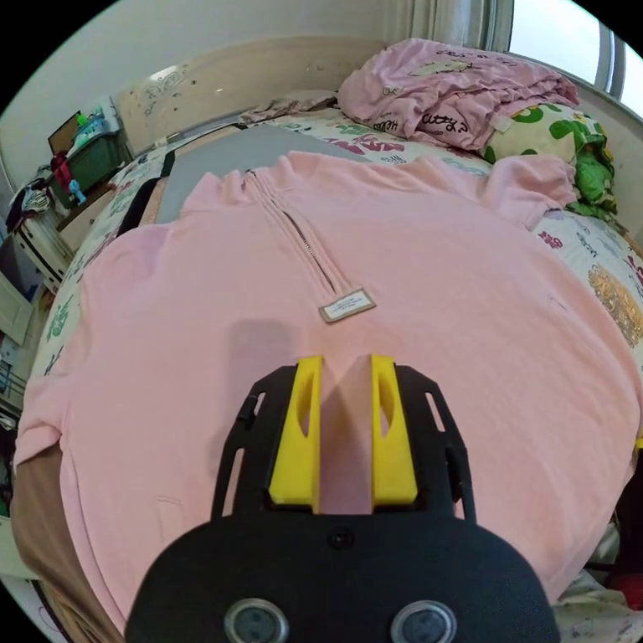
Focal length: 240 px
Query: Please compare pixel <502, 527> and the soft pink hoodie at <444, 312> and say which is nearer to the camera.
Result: pixel <502, 527>
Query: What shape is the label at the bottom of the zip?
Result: Rectangular
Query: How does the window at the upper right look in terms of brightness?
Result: Very bright, washed out
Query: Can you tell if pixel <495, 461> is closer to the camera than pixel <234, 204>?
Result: yes
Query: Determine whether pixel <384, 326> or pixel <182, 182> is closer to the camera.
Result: pixel <384, 326>
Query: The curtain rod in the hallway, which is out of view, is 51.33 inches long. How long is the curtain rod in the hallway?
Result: The curtain rod in the hallway is 51.33 inches long.
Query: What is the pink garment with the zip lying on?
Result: A bed
